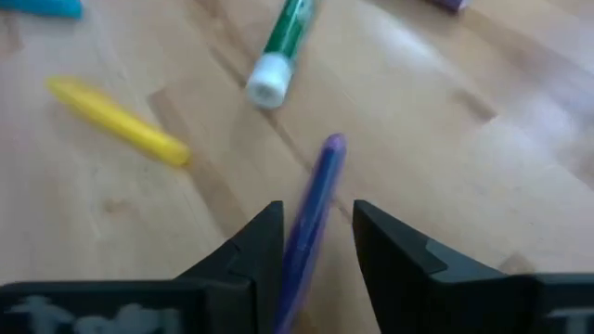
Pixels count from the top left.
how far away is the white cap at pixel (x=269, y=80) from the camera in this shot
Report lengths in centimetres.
13.2 centimetres.
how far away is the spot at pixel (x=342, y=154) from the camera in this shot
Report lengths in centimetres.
13.0 centimetres.
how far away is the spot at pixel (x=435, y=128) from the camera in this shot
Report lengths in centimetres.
13.4 centimetres.
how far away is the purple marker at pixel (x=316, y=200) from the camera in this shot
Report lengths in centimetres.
11.9 centimetres.
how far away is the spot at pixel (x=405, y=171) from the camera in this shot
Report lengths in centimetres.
12.5 centimetres.
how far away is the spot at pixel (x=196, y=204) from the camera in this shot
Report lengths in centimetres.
12.4 centimetres.
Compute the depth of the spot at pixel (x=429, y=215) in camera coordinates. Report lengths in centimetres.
Looks like 11.6 centimetres.
